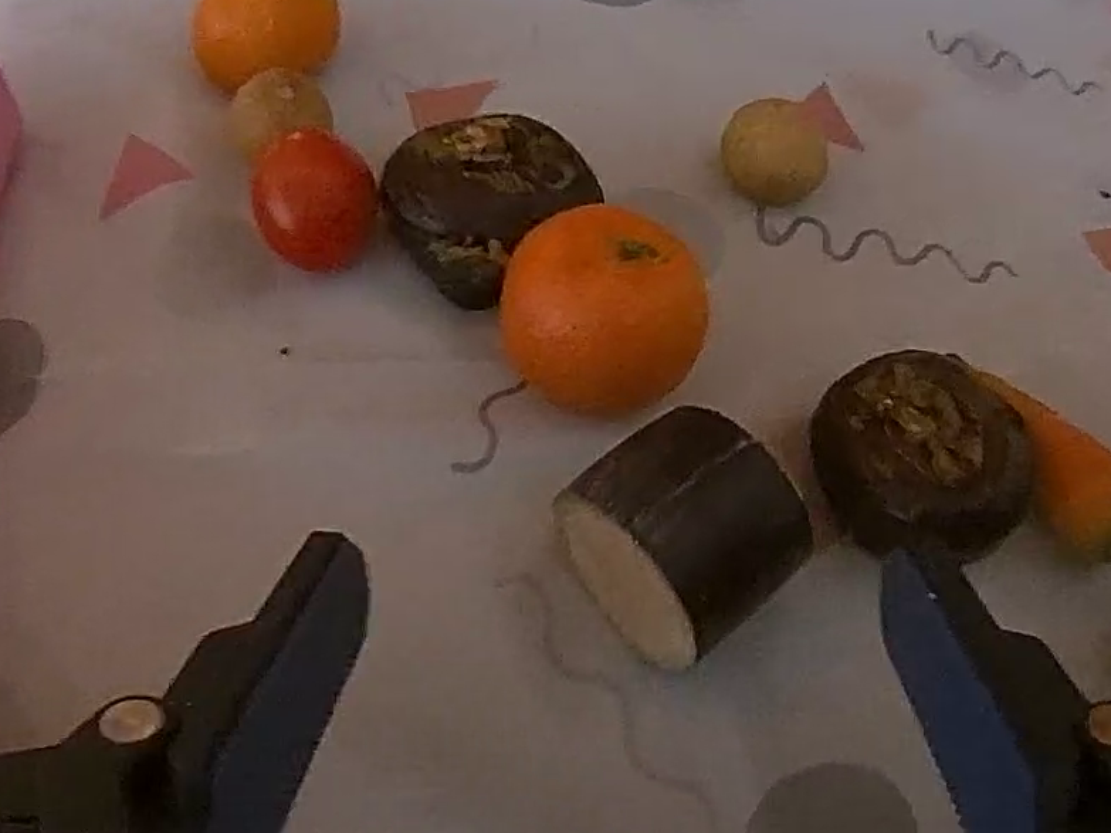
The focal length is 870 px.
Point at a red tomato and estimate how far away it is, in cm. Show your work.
Location: (310, 182)
Edge pixels: (314, 129), (314, 270)
Size in the image = 270 - 129 = 141 px
Physical size: about 2.9 cm
Depth = focal length * physical size / size in the image = 870 * 2.9 / 141 = 17.9 cm
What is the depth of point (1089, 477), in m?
0.149
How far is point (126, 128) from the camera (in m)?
0.196
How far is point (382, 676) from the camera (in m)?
0.128
